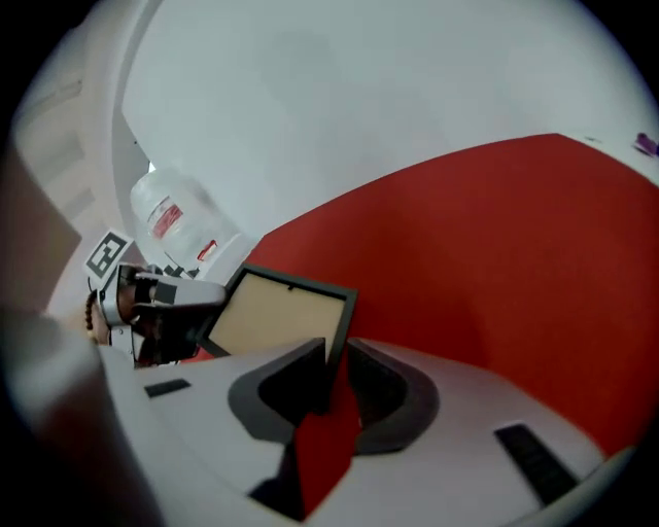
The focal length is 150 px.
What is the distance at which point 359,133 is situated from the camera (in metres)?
0.348

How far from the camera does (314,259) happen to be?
0.936 feet

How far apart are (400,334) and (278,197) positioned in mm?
592

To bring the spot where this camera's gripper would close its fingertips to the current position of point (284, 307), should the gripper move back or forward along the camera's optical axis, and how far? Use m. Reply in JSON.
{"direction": "forward", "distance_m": 0.045}

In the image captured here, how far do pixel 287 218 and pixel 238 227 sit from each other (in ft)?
1.073

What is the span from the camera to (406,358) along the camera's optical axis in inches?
2.79

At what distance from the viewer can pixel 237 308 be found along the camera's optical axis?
147 millimetres

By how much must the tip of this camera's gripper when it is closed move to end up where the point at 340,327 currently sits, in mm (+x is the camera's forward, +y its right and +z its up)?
(32, 15, -9)

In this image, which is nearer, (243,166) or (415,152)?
(415,152)

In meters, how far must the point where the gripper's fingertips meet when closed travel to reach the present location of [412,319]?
0.079

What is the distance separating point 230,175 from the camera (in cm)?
52.4

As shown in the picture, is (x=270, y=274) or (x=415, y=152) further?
(x=415, y=152)

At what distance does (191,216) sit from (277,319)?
68.6 cm

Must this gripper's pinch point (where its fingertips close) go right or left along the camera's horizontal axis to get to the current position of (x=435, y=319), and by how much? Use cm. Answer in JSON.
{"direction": "right", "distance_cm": 9.2}

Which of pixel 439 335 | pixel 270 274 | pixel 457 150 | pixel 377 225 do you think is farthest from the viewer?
pixel 457 150

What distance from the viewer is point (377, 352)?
3.20 inches

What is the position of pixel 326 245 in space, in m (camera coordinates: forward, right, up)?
(0.298, -0.010, 0.031)

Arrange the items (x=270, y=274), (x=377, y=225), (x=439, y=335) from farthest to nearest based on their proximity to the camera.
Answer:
(x=377, y=225) > (x=270, y=274) > (x=439, y=335)

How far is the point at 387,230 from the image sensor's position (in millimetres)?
229

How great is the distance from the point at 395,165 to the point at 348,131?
16.2 centimetres

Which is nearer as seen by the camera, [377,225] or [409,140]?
[377,225]

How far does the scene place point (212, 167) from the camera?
20.01 inches

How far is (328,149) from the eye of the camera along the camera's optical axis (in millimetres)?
399

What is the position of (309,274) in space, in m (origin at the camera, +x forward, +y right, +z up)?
(0.261, -0.038, -0.022)

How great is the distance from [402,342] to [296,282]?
0.114m

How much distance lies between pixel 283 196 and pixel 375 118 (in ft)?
1.297

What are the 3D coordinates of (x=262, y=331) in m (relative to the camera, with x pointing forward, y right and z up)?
(0.134, -0.067, -0.068)
